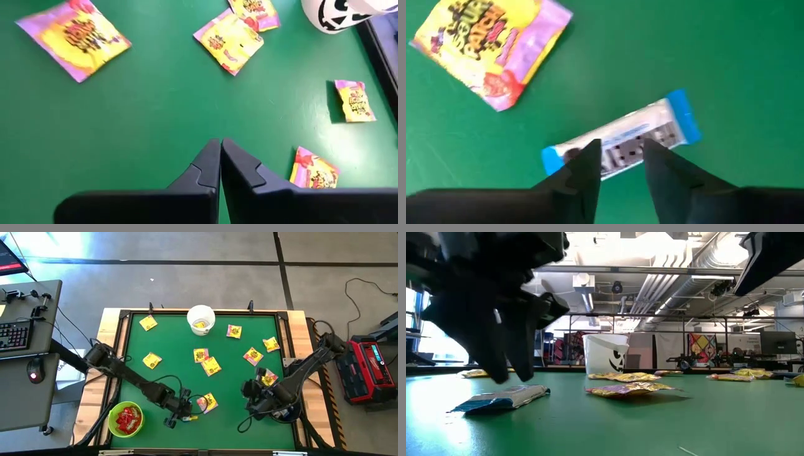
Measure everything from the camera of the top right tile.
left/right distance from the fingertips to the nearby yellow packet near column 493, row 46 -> left: 8.3 cm
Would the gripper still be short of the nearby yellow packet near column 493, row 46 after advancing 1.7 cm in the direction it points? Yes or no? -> yes
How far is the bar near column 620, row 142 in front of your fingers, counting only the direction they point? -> 1.0 cm
